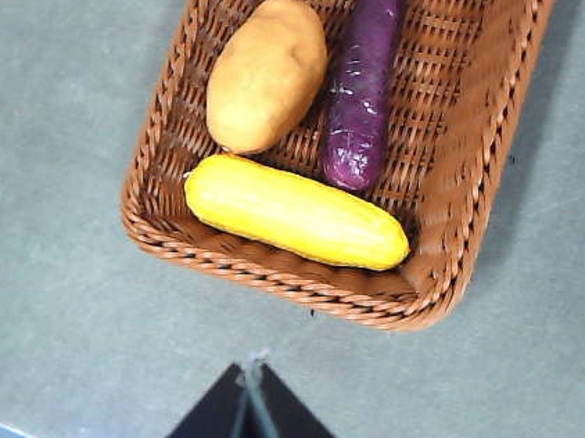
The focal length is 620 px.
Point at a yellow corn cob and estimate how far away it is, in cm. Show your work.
Pixel: (247, 198)
Edge pixels: (187, 178), (408, 252)
Span in pixels = √((408 - 187)² + (252 - 178)²) = 233 px
Actual span ≈ 13.0 cm
Distance from the camera = focal length × actual span / span in pixels = 620 × 13.0 / 233 = 34.6 cm
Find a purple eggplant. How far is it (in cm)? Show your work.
Pixel: (354, 140)
Edge pixels: (338, 50), (393, 59)
Span in pixels = √((393 - 338)² + (59 - 50)²) = 56 px
Actual span ≈ 3.1 cm
Distance from the camera = focal length × actual span / span in pixels = 620 × 3.1 / 56 = 34.3 cm
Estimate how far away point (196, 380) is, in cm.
39.0
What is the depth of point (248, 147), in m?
0.352
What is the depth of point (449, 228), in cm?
31.9
